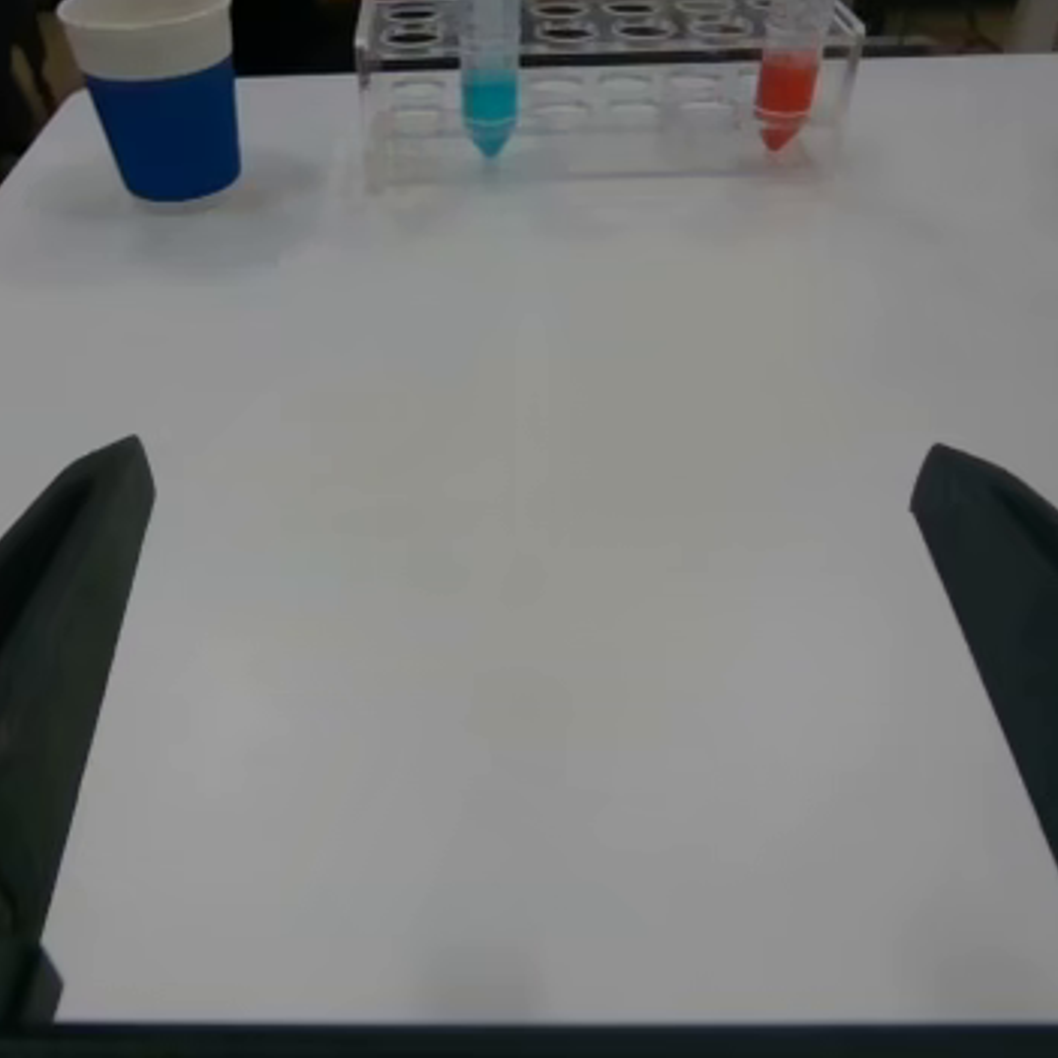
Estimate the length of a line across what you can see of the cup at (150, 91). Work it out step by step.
Physical span ≈ 6.5 cm
Opposite edges: (90, 95), (234, 86)
Apparent span = sqrt((234 - 90)^2 + (95 - 86)^2) = 144 px
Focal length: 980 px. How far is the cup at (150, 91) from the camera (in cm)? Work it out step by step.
Depth = focal length * physical span / apparent span = 980 * 6.5 / 144 = 44.2 cm
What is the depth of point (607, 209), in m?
0.474
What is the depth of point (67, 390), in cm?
37.7
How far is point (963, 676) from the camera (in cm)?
26.8
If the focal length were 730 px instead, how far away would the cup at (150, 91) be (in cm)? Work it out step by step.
Depth = focal length * physical span / apparent span = 730 * 6.5 / 144 = 33.0 cm
